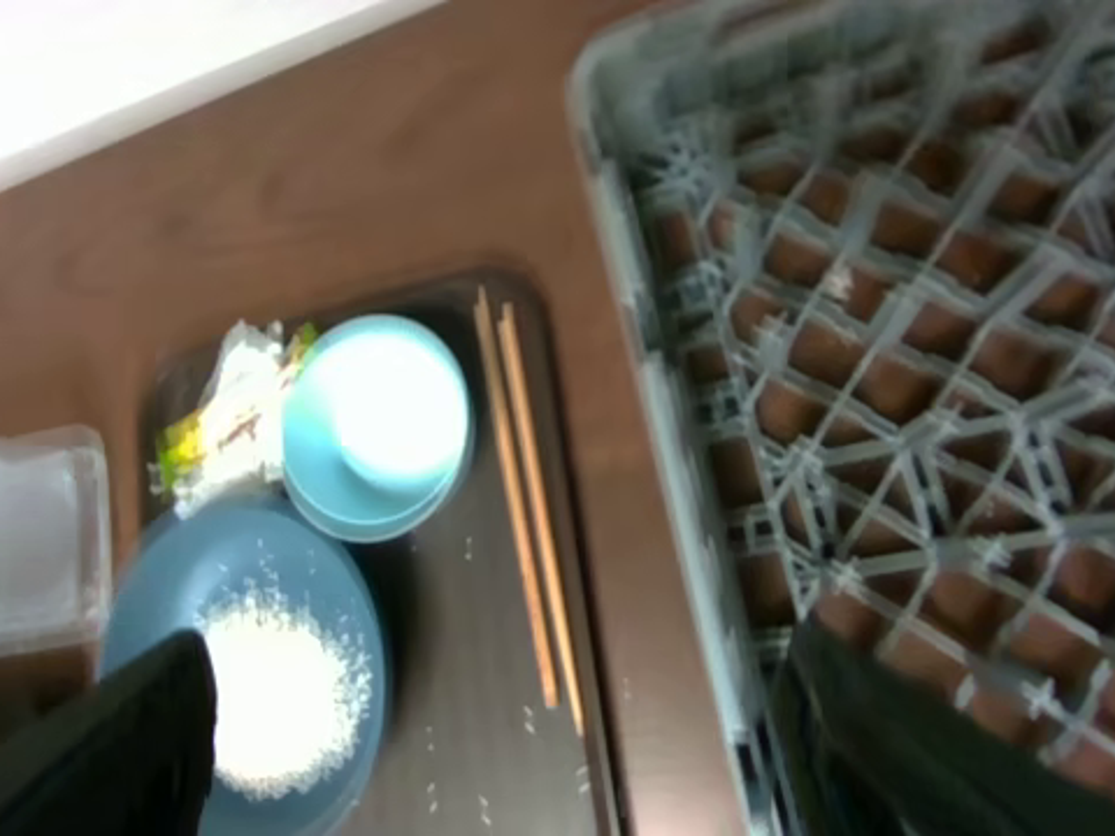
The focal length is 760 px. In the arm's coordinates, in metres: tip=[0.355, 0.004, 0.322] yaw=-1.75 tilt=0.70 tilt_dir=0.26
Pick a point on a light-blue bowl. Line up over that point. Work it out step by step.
Light-blue bowl: at (358, 509)
Spot straight below the gripper: (697, 593)
Offset right in the picture ≈ -0.188 m
Offset up in the picture ≈ 0.045 m
Picture right, in the arm's axes = (cos(yaw), sin(yaw)) = (cos(-1.75), sin(-1.75)) = (-0.178, -0.984)
Picture up, in the arm's axes = (-sin(yaw), cos(yaw)) = (0.984, -0.178)
Move = offset right * picture right + offset up * picture up = -0.188 * (-0.178, -0.984) + 0.045 * (0.984, -0.178) = (0.078, 0.177) m
New position = tip + move = (0.355, 0.004) + (0.078, 0.177) = (0.433, 0.181) m
Length of the move = sqrt(0.078^2 + 0.177^2) = 0.193 m
Lined up already (within 0.02 m)? 0.193 >= 0.02, so no
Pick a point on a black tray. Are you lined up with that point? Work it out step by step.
Black tray: at (477, 776)
Spot straight below the gripper: (697, 593)
Offset right in the picture ≈ -0.124 m
Offset up in the picture ≈ -0.104 m
Picture right, in the arm's axes = (cos(yaw), sin(yaw)) = (cos(-1.75), sin(-1.75)) = (-0.178, -0.984)
Picture up, in the arm's axes = (-sin(yaw), cos(yaw)) = (0.984, -0.178)
Move = offset right * picture right + offset up * picture up = -0.124 * (-0.178, -0.984) + (-0.104) * (0.984, -0.178) = (-0.080, 0.141) m
New position = tip + move = (0.355, 0.004) + (-0.080, 0.141) = (0.275, 0.145) m
Length of the move = sqrt((-0.080)^2 + 0.141^2) = 0.162 m
Lined up (within 0.02 m)? 0.162 >= 0.02, so no
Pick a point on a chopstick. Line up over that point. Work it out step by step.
Chopstick: at (482, 305)
Spot straight below the gripper: (697, 593)
Offset right in the picture ≈ -0.121 m
Offset up in the picture ≈ 0.172 m
Picture right, in the arm's axes = (cos(yaw), sin(yaw)) = (cos(-1.75), sin(-1.75)) = (-0.178, -0.984)
Picture up, in the arm's axes = (-sin(yaw), cos(yaw)) = (0.984, -0.178)
Move = offset right * picture right + offset up * picture up = -0.121 * (-0.178, -0.984) + 0.172 * (0.984, -0.178) = (0.191, 0.088) m
New position = tip + move = (0.355, 0.004) + (0.191, 0.088) = (0.546, 0.092) m
Length of the move = sqrt(0.191^2 + 0.088^2) = 0.210 m
Lined up already (within 0.02 m)? 0.210 >= 0.02, so no
